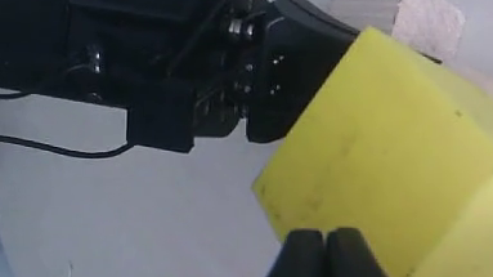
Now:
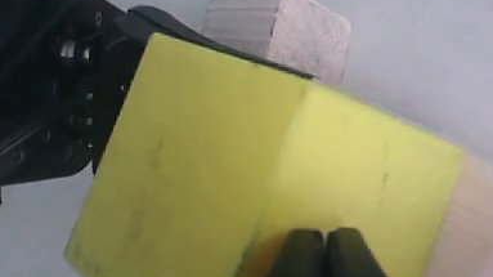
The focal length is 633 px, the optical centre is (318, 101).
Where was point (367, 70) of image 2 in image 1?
[479, 58]
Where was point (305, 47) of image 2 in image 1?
[423, 34]
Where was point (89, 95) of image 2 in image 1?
[249, 66]
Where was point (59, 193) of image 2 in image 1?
[177, 163]
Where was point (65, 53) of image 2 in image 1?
[232, 29]
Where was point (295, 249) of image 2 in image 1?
on the gripper
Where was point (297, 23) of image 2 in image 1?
[418, 12]
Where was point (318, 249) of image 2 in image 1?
on the gripper
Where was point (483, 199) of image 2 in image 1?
out of view
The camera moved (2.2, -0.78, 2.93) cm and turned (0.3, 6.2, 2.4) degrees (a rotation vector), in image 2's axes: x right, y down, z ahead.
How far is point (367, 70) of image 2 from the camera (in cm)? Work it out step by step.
Match in image 1: (479, 58)
Lens distortion: small
Corrected for the turn = (479, 58) rotated by (-0.3, -6.2, -2.4) degrees = (406, 57)
Parallax in x = 406 − 367 = 39 px
Pixels from centre = 406 − 318 = 88 px
Depth = (focal length × move right − pixels from centre × move ahead) ÷ parallax = (633 × 2.2 − 88 × 2.93) ÷ 39 = (1392.6 − 257.84) ÷ 39 = 1134.76 ÷ 39 = 29.1 cm
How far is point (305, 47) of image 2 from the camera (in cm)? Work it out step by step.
Match in image 1: (423, 34)
Lens distortion: small
Corrected for the turn = (423, 34) rotated by (-0.3, -6.2, -2.4) degrees = (351, 35)
Parallax in x = 351 − 305 = 46 px
Pixels from centre = 351 − 318 = 33 px
Depth = (focal length × move right − pixels from centre × move ahead) ÷ parallax = (633 × 2.2 − 33 × 2.93) ÷ 46 = (1392.6 − 96.69) ÷ 46 = 1295.91 ÷ 46 = 28.2 cm
